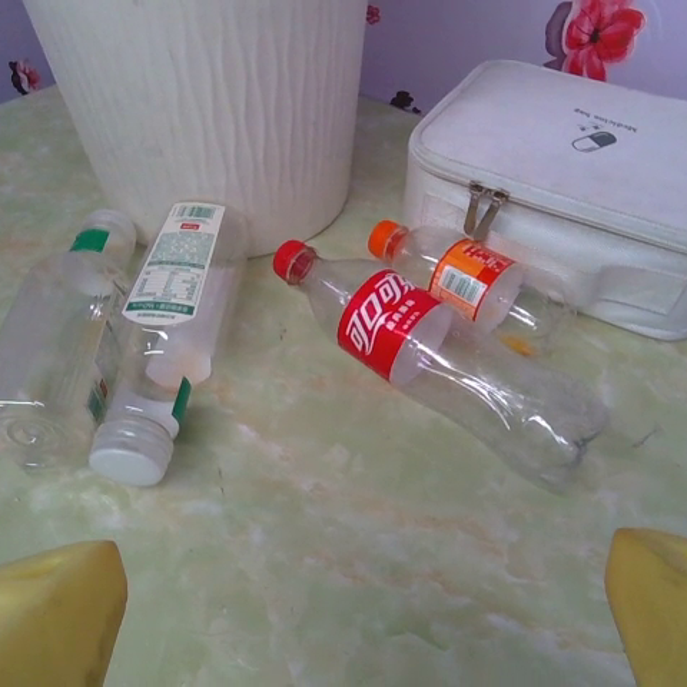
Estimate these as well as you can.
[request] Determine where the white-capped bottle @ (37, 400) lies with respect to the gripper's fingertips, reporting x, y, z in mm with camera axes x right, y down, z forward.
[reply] -164, -8, 191
